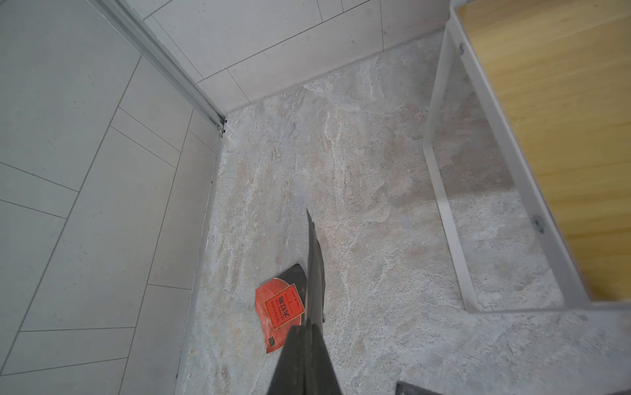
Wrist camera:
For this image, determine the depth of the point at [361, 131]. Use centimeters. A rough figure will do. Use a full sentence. Looking through the camera, the point at [361, 131] is about 36 cm away.
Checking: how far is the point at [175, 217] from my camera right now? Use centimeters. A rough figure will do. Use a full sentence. Looking through the camera, the point at [175, 217] is about 41 cm away.
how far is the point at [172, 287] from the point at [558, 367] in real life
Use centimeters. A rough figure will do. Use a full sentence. The distance separating the point at [558, 367] and the point at [172, 287] is roughly 49 cm.
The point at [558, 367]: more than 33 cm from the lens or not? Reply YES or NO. NO
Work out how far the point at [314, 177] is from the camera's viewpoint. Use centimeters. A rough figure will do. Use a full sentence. Looking through the camera, the point at [314, 177] is about 36 cm away.
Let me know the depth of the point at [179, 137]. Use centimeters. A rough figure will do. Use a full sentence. In camera coordinates, the point at [179, 137] has a depth of 44 cm.
